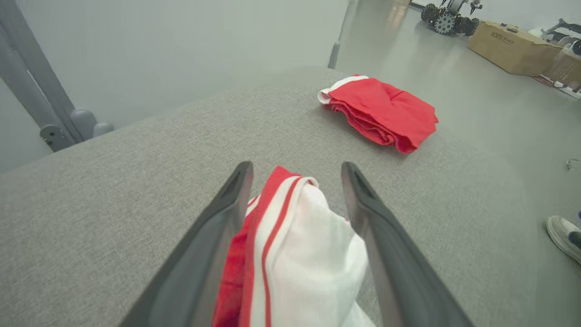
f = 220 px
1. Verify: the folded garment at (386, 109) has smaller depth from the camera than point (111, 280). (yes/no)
No
